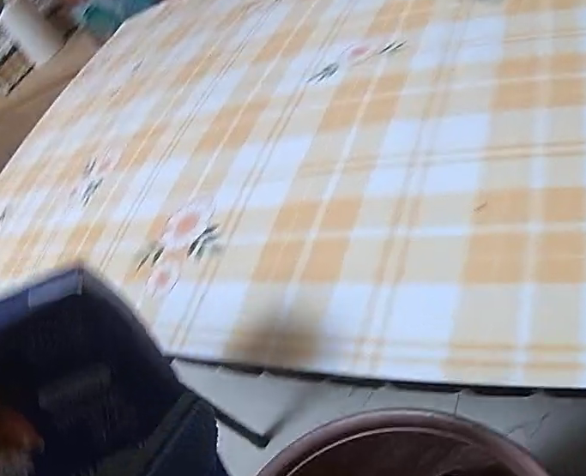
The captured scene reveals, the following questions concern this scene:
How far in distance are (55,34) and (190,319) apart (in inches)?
50.50

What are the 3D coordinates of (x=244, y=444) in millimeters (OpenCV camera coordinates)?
(-90, 326, 803)

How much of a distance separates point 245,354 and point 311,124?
154 mm

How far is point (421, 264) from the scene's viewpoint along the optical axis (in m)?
0.22

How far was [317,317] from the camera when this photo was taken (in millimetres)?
226

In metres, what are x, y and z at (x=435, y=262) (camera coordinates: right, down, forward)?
(0.059, 0.010, 0.212)

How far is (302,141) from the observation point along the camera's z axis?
316 mm

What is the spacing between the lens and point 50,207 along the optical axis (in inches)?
18.34

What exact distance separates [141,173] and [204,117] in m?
0.07

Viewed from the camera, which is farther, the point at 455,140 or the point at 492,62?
the point at 492,62

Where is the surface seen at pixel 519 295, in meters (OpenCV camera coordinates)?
(0.084, 0.022, 0.184)

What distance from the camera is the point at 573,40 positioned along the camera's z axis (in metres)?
0.26

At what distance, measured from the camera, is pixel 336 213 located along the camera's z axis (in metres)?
0.26

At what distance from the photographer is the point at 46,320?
15.7cm

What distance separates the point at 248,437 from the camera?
2.513ft

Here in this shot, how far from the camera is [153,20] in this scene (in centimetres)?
72.8

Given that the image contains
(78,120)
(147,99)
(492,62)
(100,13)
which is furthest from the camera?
(100,13)

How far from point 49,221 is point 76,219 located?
53 mm

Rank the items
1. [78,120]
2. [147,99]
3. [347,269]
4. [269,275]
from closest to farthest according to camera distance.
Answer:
[347,269], [269,275], [147,99], [78,120]

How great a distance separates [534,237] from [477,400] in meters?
0.53

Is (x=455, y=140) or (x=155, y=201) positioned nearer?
(x=455, y=140)

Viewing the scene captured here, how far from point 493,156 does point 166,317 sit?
0.614 ft

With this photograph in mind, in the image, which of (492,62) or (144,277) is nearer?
(492,62)
